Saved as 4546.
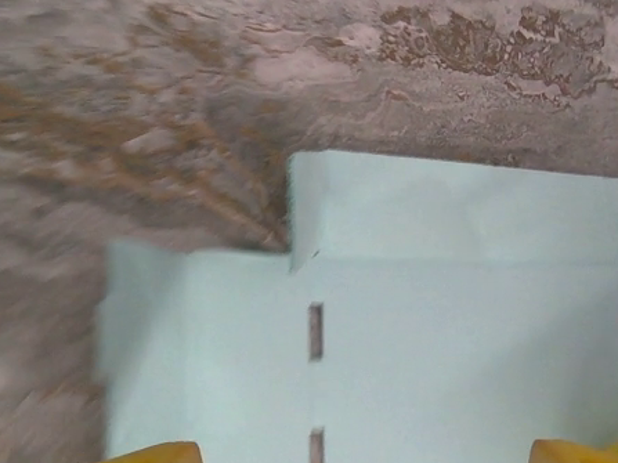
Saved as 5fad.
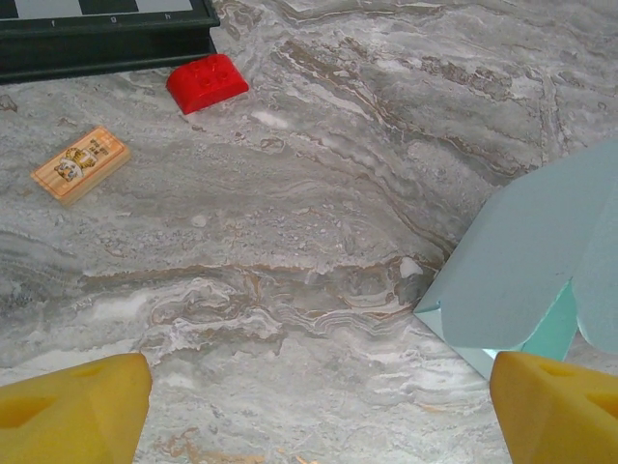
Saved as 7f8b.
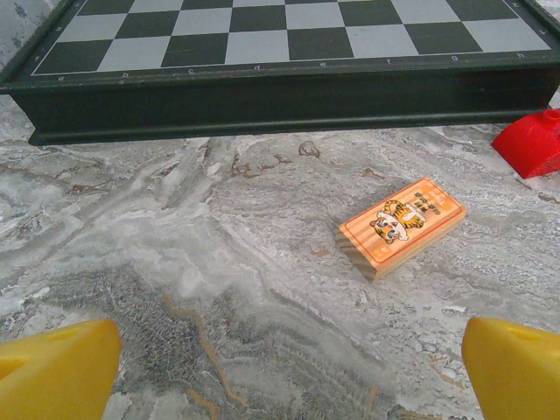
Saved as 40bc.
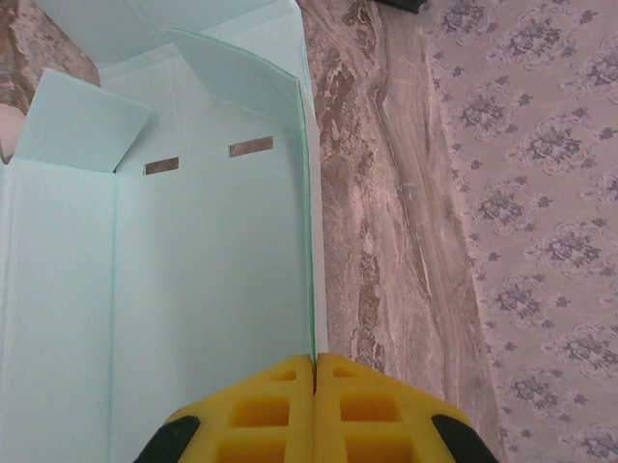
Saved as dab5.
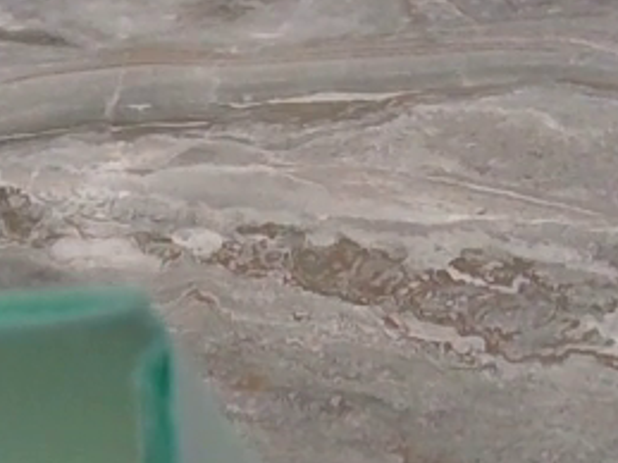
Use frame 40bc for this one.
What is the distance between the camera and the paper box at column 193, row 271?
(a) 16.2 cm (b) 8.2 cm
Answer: a
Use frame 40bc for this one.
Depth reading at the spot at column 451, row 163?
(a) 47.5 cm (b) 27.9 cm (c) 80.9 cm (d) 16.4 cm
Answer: a
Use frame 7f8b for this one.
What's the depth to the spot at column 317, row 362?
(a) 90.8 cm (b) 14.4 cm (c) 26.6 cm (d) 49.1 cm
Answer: b
